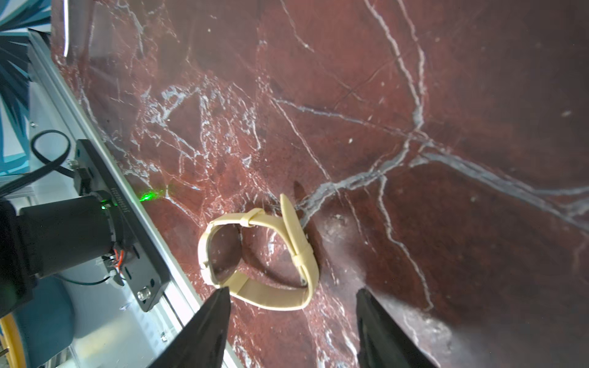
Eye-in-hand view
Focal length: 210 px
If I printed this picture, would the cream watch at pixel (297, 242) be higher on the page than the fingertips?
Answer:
yes
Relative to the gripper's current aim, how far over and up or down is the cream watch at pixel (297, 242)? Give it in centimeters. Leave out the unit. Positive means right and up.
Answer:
[0.4, 1.5]
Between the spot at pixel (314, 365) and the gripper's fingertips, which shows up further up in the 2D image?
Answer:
the gripper's fingertips
